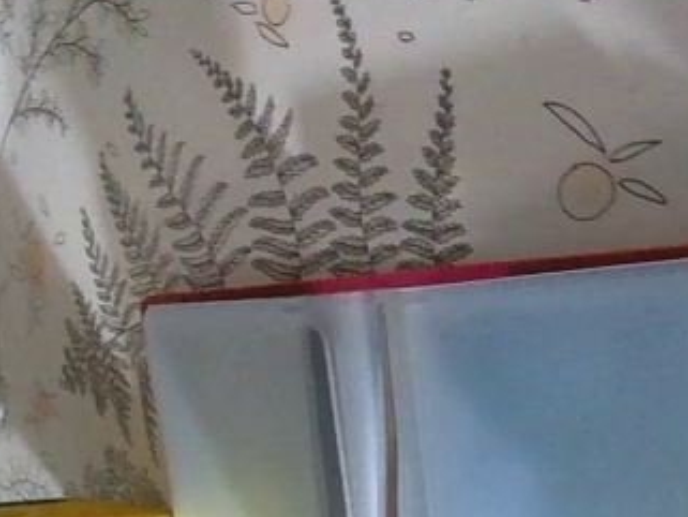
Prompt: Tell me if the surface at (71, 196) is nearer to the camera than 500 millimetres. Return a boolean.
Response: true

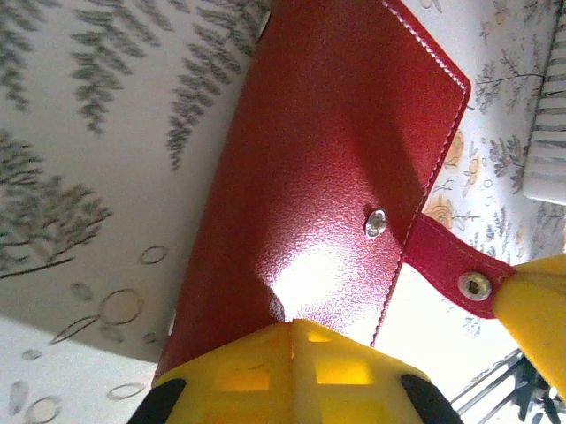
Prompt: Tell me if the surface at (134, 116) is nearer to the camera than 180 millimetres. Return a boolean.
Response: true

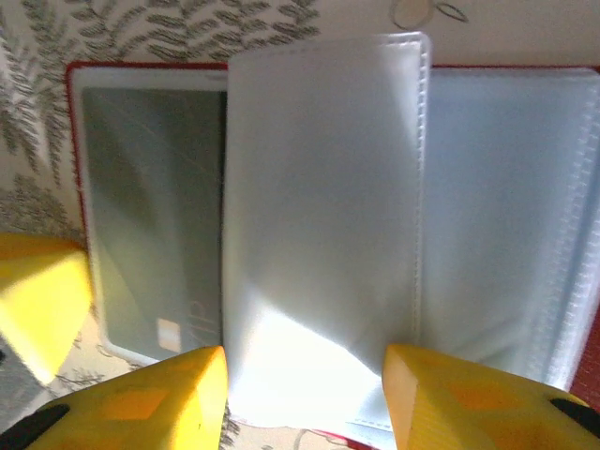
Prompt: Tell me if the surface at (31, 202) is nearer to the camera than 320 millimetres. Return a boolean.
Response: true

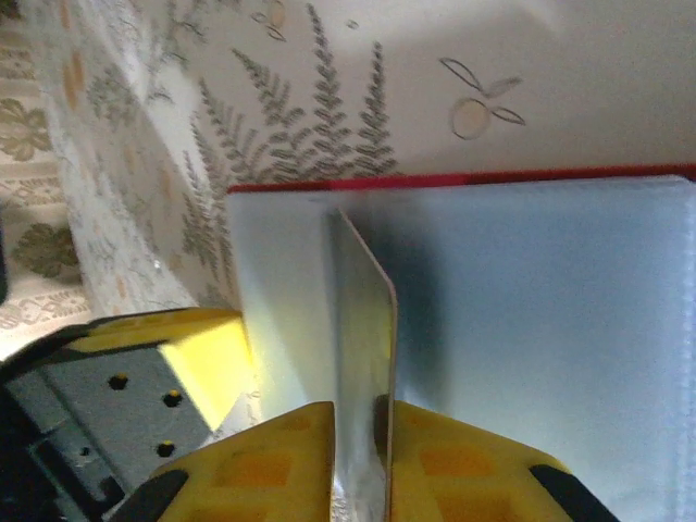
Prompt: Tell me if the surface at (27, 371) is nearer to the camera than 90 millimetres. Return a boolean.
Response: false

